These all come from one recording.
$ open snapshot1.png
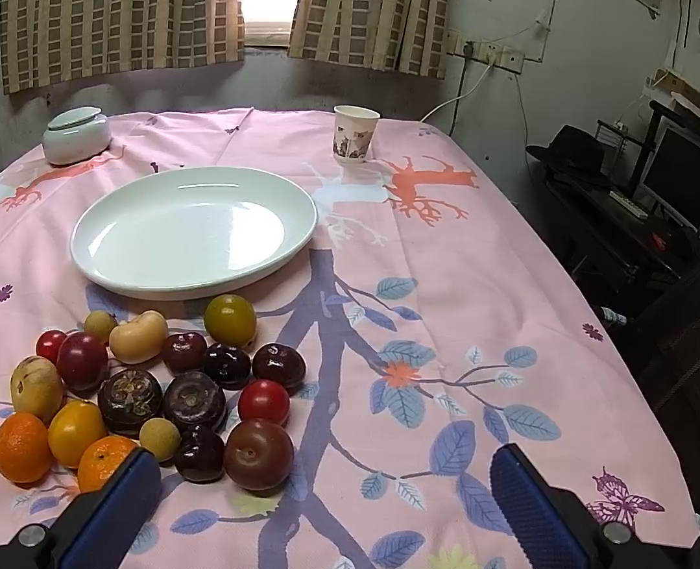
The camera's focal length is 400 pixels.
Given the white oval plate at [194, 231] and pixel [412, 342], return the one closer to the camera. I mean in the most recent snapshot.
Pixel [412, 342].
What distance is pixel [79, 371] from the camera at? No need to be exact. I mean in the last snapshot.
215 mm.
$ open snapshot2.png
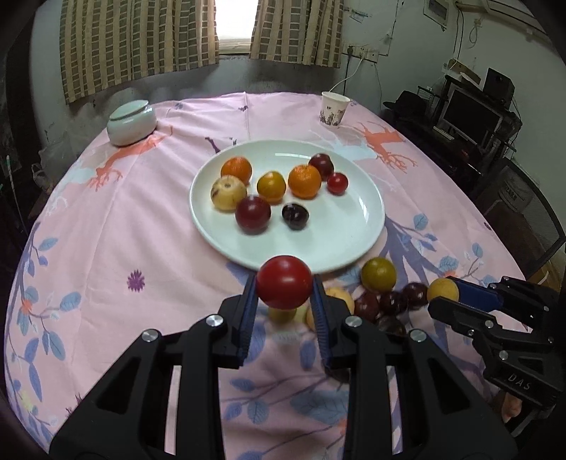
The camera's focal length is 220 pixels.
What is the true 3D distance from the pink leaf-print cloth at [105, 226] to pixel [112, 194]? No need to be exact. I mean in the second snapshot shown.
78 mm.
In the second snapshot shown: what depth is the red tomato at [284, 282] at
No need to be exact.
103 mm.
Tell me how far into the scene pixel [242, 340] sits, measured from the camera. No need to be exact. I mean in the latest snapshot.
75 mm.
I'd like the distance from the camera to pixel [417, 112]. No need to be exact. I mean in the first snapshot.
1272 mm.
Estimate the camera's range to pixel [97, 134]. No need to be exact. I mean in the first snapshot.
581 mm.
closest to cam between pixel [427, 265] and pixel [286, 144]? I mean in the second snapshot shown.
Pixel [427, 265].
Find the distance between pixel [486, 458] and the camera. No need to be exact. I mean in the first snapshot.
229 mm.
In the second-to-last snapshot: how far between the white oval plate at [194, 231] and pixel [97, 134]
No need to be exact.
406 mm.
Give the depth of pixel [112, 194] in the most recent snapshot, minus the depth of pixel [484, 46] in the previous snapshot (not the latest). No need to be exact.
-856 mm.
